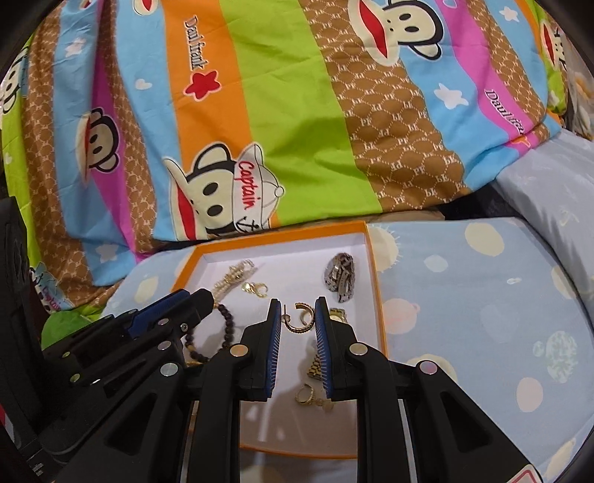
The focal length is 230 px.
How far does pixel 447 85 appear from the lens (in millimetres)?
261

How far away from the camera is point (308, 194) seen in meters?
0.349

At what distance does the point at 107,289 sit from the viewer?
430 mm

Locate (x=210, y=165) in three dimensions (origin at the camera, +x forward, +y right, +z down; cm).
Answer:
(34.6, -14.7, -14.2)

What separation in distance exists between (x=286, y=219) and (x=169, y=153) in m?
0.239

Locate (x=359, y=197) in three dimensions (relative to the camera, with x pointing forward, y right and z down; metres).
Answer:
(0.325, 0.090, -0.077)

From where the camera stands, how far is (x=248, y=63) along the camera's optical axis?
302 mm

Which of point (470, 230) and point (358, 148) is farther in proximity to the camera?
point (358, 148)

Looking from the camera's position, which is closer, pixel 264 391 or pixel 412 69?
pixel 264 391

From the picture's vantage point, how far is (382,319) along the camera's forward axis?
14.2 centimetres

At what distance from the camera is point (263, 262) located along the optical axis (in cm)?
26.0

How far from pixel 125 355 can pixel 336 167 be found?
1.117 feet

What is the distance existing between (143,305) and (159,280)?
0.048 meters

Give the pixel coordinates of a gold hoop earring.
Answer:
(299, 318)

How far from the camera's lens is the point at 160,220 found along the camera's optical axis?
39.8 cm

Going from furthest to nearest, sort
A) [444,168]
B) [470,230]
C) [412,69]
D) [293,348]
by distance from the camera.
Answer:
[412,69] → [444,168] → [470,230] → [293,348]

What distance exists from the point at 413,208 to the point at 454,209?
0.221ft

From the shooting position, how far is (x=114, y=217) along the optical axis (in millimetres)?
435
